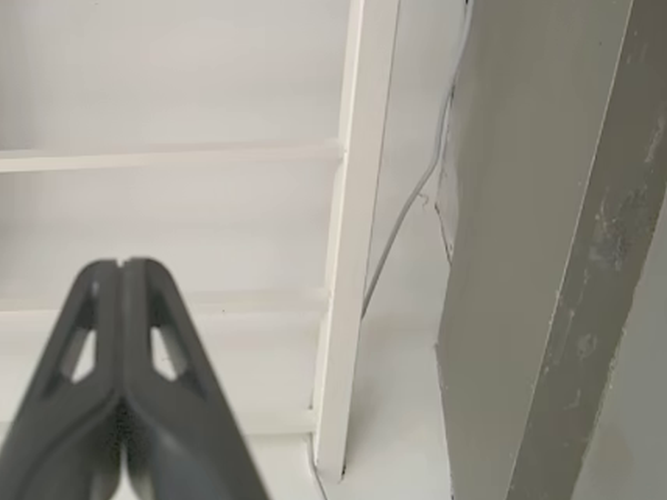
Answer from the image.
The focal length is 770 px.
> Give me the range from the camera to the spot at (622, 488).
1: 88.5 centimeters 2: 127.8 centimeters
1
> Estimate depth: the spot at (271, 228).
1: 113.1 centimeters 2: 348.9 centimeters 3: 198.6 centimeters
1
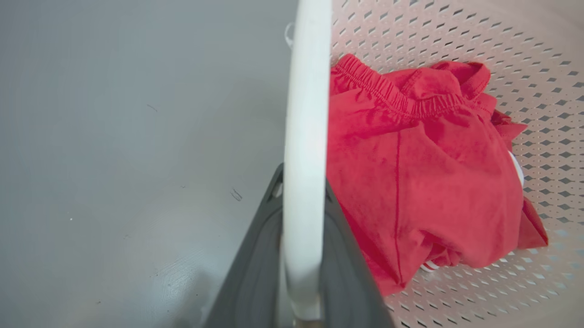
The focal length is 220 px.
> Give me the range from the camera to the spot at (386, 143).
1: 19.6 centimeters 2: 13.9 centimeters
2
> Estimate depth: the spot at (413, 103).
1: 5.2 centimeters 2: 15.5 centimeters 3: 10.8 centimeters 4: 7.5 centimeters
2
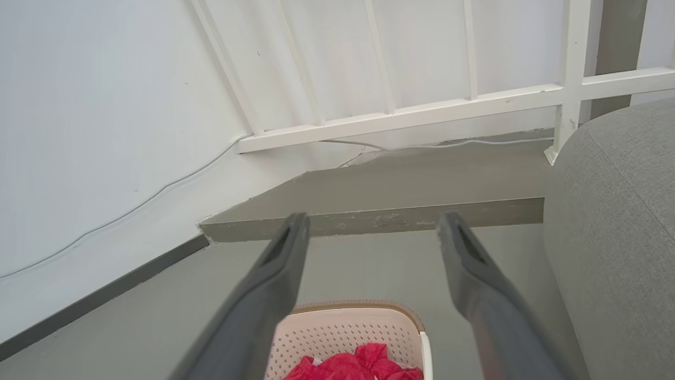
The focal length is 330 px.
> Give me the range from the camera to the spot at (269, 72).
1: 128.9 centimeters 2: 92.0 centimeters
2
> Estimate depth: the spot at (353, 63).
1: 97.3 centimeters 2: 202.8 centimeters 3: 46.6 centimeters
1
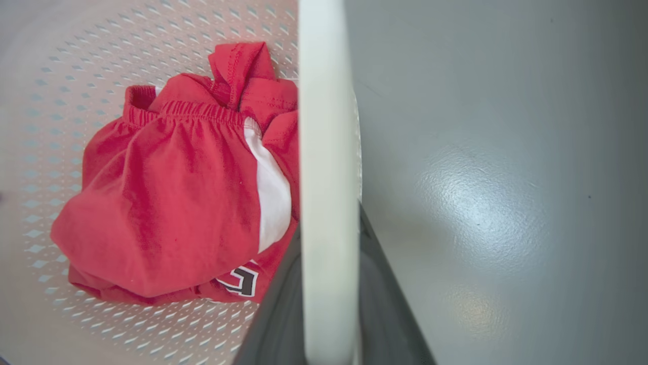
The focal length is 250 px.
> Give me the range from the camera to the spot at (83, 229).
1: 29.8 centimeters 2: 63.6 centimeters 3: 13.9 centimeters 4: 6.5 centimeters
3
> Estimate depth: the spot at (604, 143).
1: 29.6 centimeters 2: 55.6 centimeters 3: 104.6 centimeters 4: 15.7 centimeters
4
